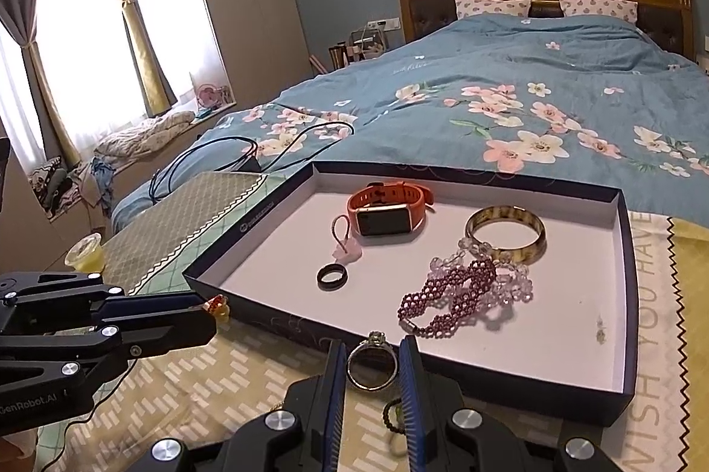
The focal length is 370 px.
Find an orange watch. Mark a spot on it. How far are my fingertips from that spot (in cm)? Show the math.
Where the fingertips would meet: at (373, 362), depth ≈ 12.9 cm
Orange watch: at (386, 208), depth ≈ 28.6 cm
Ahead = object depth - fingertip depth = 28.6 - 12.9 = 15.7 cm
Right of the fingertips ≈ 1.1 cm
Down from the fingertips ≈ -7.6 cm
Distance = sqrt(ahead^2 + right^2 + down^2) = sqrt(15.7^2 + 1.1^2 + (-7.6)^2) = 17.5 cm
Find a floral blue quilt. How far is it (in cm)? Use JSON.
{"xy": [580, 99], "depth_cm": 74.5}
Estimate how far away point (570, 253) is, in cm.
24.4
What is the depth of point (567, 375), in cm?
17.4
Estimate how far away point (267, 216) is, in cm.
33.4
